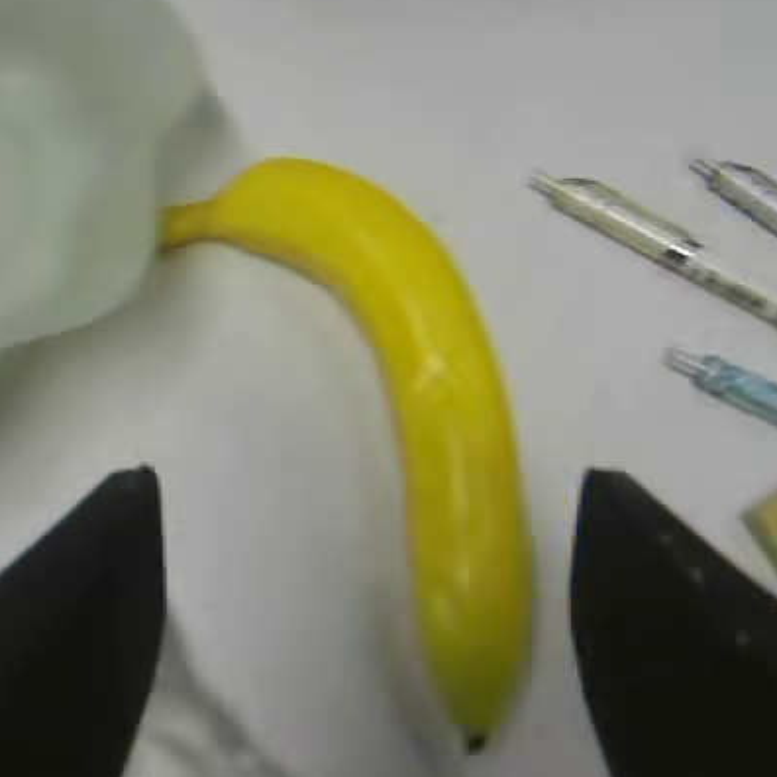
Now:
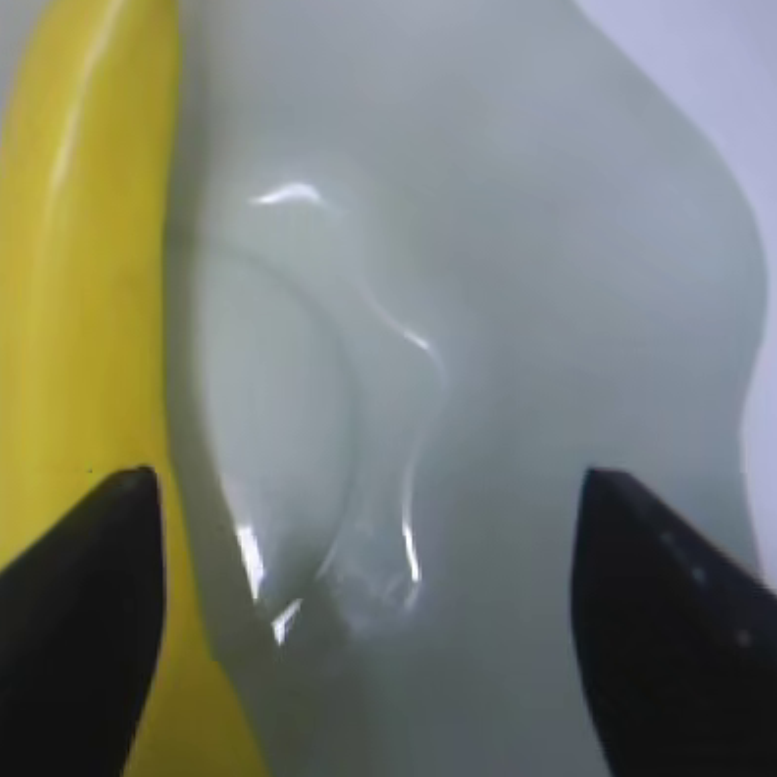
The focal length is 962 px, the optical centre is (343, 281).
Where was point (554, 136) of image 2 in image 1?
[101, 4]
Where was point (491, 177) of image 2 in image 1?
[81, 33]
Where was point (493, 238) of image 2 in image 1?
[87, 67]
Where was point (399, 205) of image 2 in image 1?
[44, 61]
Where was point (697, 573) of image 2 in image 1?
on the gripper
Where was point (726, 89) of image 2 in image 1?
out of view
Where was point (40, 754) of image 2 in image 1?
on the gripper
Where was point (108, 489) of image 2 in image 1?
on the gripper
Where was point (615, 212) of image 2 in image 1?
[129, 37]
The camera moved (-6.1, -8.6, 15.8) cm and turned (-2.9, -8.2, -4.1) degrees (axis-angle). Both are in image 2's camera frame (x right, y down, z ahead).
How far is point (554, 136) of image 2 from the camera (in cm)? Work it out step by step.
Match in image 1: (101, 4)
Lens distortion: small
With the camera's turn undone = (101, 4) rotated by (2.9, 8.2, 4.1) degrees = (262, -54)
Shift in x = 262 - 554 = -292 px
Pixels from centre = 262 - 343 = -81 px
Depth = (focal length × move right - pixels from centre × move ahead) / shift = (962 × (-6.1) - (-81) × 15.8) / (-292) = (-5868.2 - (-1279.8)) / (-292) = -4588.4 / (-292) = 15.7 cm
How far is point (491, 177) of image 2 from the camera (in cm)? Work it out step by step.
Match in image 1: (81, 33)
Lens distortion: small
With the camera's turn undone = (81, 33) rotated by (2.9, 8.2, 4.1) degrees = (241, -25)
Shift in x = 241 - 491 = -250 px
Pixels from centre = 241 - 343 = -102 px
Depth = (focal length × move right - pixels from centre × move ahead) / shift = (962 × (-6.1) - (-102) × 15.8) / (-250) = (-5868.2 - (-1611.6)) / (-250) = -4256.6 / (-250) = 17.0 cm
